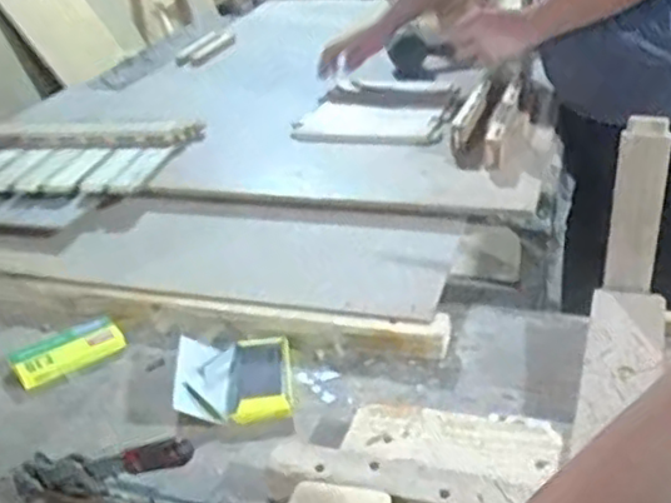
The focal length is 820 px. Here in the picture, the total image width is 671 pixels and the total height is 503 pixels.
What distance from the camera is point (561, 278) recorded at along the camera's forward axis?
1248mm

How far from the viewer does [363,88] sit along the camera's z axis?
1506mm

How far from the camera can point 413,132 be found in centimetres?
128.1

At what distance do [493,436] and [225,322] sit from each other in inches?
14.14

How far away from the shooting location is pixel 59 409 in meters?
0.88

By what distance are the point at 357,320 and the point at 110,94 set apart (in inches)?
32.66

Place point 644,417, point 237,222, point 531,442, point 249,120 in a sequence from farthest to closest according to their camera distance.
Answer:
point 249,120, point 237,222, point 531,442, point 644,417

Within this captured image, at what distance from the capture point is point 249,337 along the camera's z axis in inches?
37.16

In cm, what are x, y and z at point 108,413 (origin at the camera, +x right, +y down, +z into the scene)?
(-24.1, 17.2, 86.4)

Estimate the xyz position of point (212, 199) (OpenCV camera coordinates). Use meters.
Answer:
(-0.177, -0.075, 1.174)

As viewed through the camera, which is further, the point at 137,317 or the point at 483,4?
the point at 483,4

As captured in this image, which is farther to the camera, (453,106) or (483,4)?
(483,4)

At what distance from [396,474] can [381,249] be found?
402 mm

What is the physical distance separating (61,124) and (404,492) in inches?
37.59

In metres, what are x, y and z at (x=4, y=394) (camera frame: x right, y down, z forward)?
(-0.365, 0.158, 0.893)

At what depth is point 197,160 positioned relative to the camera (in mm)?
1283

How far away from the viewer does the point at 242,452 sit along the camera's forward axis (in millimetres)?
791

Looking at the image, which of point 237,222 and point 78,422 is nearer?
point 78,422

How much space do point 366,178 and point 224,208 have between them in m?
0.20

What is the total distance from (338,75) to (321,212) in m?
0.46

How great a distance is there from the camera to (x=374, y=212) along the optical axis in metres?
1.11

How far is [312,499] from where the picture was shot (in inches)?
26.06

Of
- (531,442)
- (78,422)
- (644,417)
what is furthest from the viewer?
(78,422)
